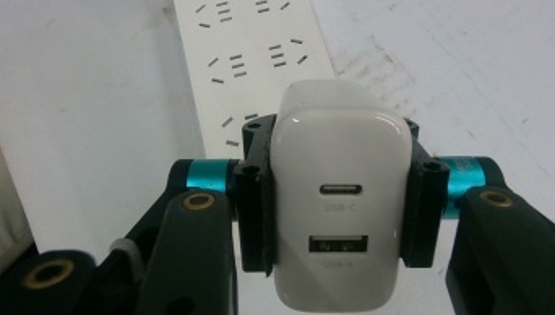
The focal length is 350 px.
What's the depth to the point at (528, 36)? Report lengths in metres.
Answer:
0.248
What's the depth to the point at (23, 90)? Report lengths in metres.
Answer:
0.259
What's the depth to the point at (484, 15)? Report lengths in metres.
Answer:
0.256
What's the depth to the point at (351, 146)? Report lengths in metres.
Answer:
0.081
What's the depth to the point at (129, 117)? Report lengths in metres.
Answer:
0.248
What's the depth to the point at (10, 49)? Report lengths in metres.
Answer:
0.271
